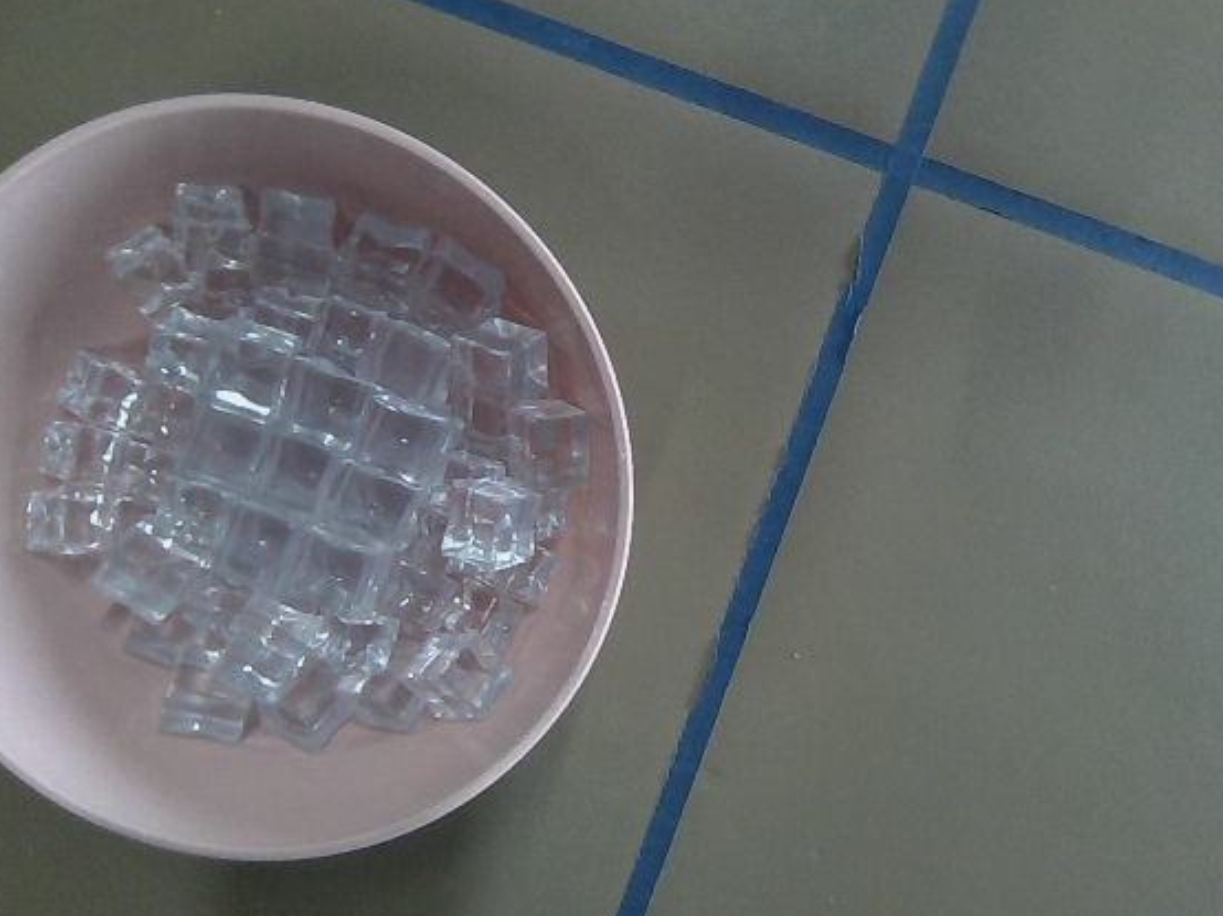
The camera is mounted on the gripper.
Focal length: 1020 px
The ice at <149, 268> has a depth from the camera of 308 mm.
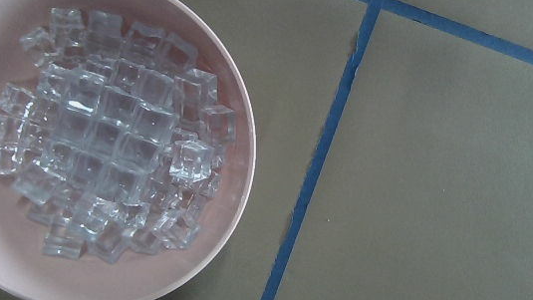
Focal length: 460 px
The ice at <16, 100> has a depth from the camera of 320 mm.
